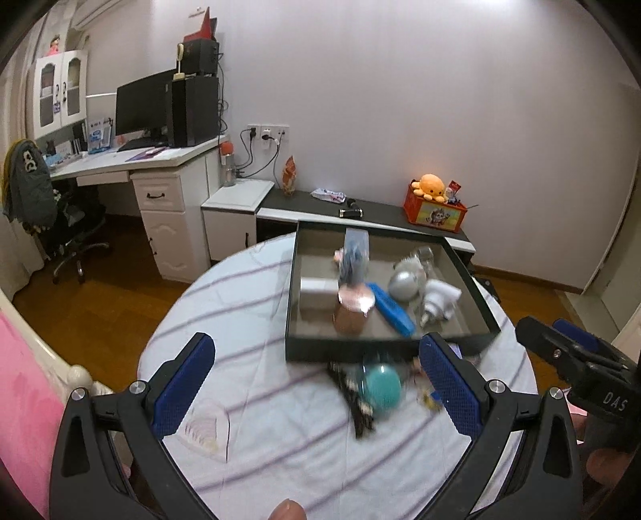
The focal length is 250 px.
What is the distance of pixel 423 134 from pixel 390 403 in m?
1.375

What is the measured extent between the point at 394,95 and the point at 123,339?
6.159ft

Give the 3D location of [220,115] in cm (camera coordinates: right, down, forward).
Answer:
(-54.6, -86.0, 117.0)

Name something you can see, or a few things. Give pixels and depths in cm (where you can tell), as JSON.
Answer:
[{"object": "white desk", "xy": [160, 188], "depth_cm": 91.0}, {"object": "flat pale packet", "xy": [206, 430], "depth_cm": 18.2}, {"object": "tray", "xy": [385, 348], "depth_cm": 24.5}, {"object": "office chair", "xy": [68, 236]}, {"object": "table", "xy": [240, 304], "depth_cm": 32.0}, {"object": "low TV cabinet", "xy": [365, 221]}]

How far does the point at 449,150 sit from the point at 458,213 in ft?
1.247

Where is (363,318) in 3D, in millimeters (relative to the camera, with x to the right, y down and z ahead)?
(58, 65, 282)

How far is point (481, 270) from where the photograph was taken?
1.614 m

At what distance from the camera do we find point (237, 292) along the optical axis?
33.5 centimetres

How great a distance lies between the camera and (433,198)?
114.9cm

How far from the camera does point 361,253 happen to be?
0.954 ft

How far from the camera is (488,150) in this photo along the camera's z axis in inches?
43.85

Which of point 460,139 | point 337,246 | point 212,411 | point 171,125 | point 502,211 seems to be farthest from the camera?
point 502,211

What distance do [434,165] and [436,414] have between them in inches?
54.68

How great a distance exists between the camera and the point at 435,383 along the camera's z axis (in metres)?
0.086

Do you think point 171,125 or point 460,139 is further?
point 460,139

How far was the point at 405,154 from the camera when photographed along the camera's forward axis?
1.233 m

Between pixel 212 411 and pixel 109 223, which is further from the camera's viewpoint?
pixel 109 223

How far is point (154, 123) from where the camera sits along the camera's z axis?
1.040 m
